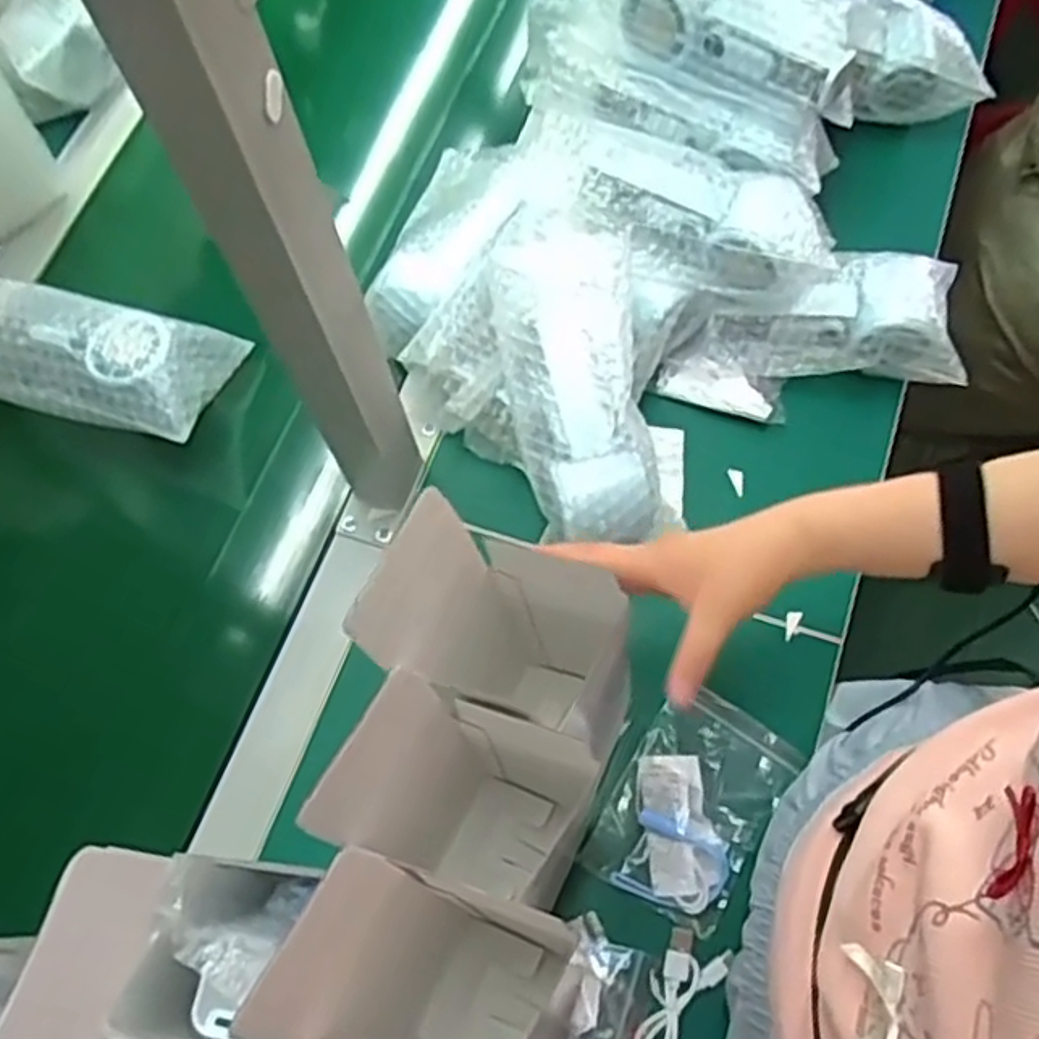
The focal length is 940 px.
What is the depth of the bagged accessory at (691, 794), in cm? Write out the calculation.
Edge pixels: (742, 711), (638, 898)
Physical span: about 12.6 cm
Apparent span = sqrt((742 - 638)^2 + (898 - 711)^2) = 214 px
Depth = focal length * physical span / apparent span = 940 * 12.6 / 214 = 55.3 cm
